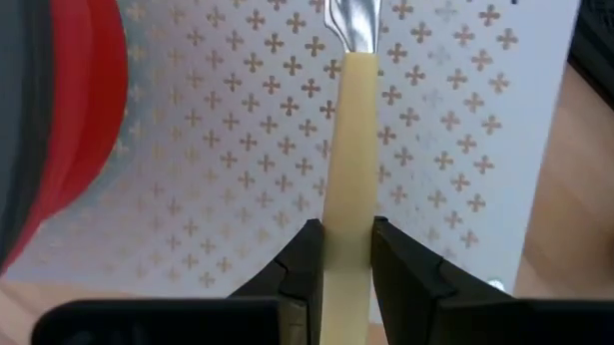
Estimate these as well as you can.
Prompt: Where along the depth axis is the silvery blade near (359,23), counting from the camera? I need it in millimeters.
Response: Somewhere near 100 millimeters.

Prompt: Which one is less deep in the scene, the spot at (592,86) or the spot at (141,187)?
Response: The closer one is the spot at (141,187).

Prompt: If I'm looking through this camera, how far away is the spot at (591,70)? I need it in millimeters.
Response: Somewhere near 233 millimeters.

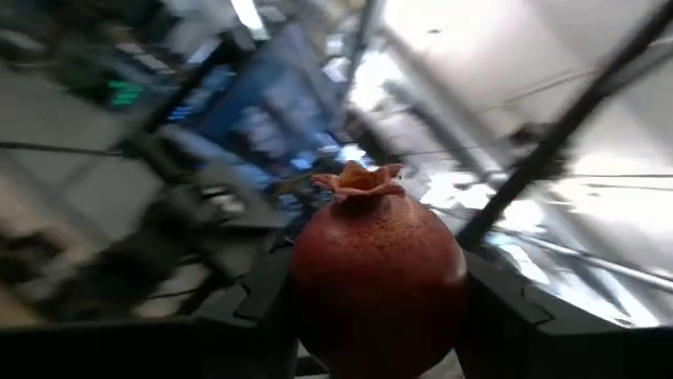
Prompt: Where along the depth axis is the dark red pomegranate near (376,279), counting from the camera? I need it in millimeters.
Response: Somewhere near 74 millimeters.

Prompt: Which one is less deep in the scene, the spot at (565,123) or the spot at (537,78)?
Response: The closer one is the spot at (565,123).

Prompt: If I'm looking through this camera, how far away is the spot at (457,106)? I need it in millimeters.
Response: Somewhere near 3874 millimeters.

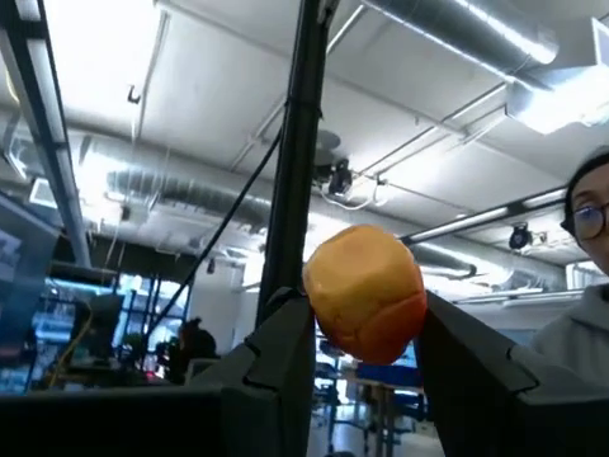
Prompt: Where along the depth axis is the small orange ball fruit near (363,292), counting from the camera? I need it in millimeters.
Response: Somewhere near 90 millimeters.

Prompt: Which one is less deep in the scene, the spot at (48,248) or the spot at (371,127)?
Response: The closer one is the spot at (48,248).

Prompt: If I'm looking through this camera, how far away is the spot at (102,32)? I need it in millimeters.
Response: Somewhere near 2857 millimeters.

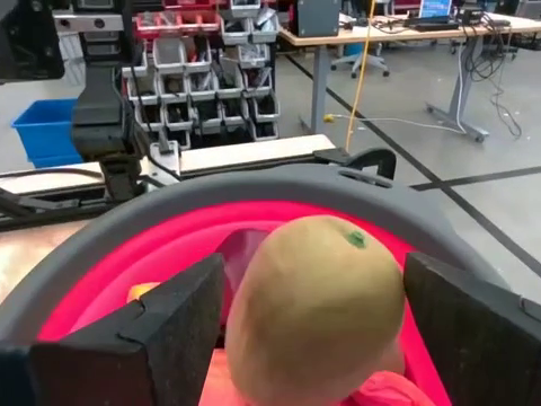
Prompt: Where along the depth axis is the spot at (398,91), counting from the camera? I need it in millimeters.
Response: Somewhere near 3679 millimeters.

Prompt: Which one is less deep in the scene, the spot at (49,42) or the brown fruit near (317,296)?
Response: The closer one is the brown fruit near (317,296).

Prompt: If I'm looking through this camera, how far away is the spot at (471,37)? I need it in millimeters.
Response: Somewhere near 2509 millimeters.

